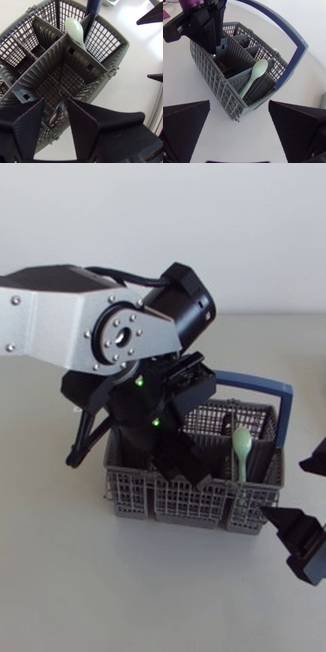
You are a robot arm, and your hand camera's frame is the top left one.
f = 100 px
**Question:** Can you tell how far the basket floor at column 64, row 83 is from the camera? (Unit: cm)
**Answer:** The basket floor at column 64, row 83 sits about 21.2 cm away.

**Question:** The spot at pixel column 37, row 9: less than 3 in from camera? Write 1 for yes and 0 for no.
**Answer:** 0

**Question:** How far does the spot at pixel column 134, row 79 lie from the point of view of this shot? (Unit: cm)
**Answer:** Looks like 26.7 cm.

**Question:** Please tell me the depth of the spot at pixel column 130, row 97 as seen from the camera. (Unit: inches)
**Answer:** Roughly 10.1 in from the viewpoint.

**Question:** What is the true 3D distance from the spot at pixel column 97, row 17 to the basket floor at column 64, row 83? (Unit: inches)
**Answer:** Roughly 5.6 in.

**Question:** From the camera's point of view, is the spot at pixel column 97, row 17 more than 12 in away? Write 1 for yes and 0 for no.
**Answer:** 0

